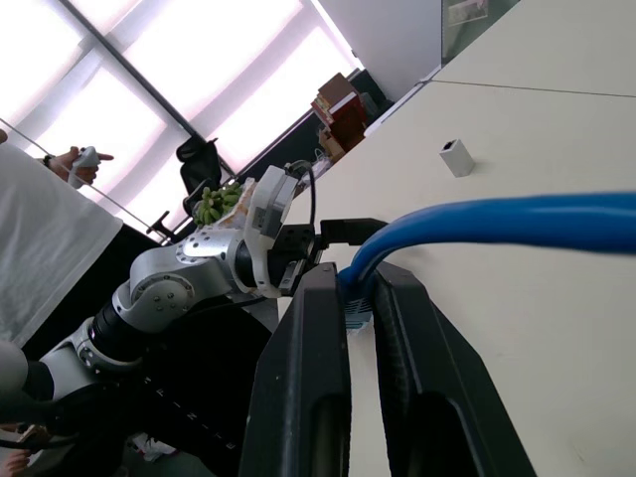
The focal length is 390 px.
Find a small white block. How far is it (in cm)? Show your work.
Location: (455, 156)
Endpoints: (447, 165), (467, 151)
Size in pixels = sqrt((467 - 447)^2 + (165 - 151)^2) = 24 px
Real size ≈ 2.6 cm
Depth = focal length * real size / size in pixels = 390 * 2.6 / 24 = 42.2 cm
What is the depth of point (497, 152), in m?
0.41
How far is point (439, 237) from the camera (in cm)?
6.5
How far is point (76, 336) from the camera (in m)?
0.37
